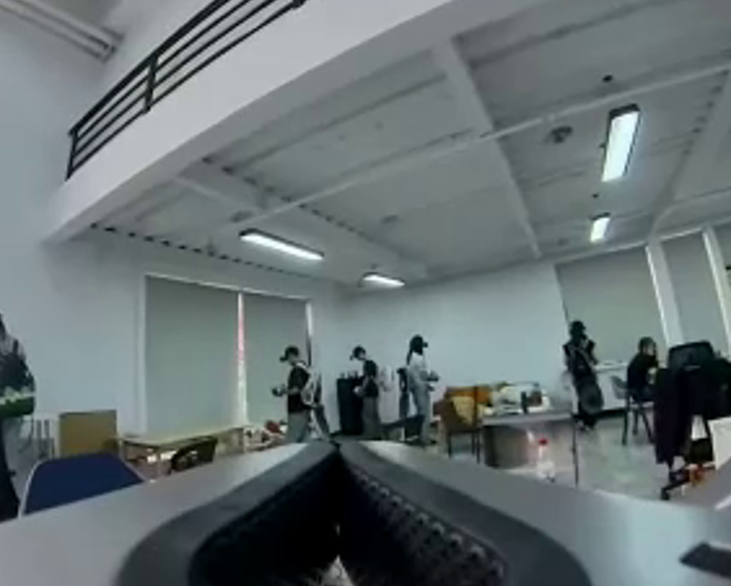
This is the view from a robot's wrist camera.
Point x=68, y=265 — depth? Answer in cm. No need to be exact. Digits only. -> 314
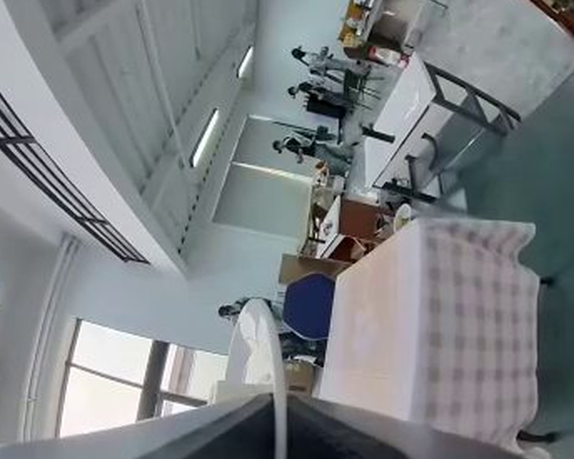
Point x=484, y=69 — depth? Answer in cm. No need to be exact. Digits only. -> 144
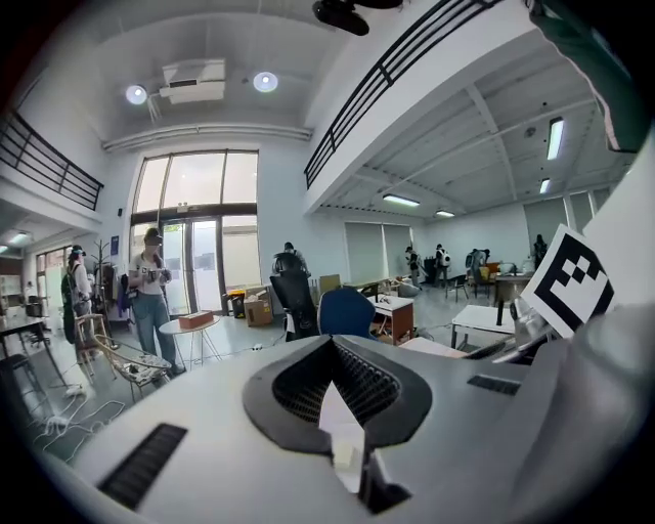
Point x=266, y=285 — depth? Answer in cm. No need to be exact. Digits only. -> 314
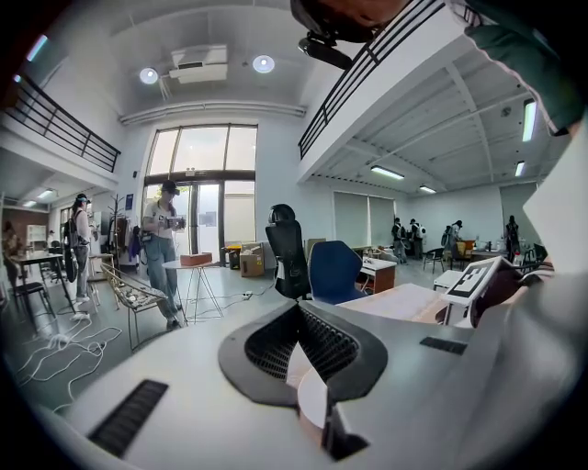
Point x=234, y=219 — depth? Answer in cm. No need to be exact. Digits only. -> 350
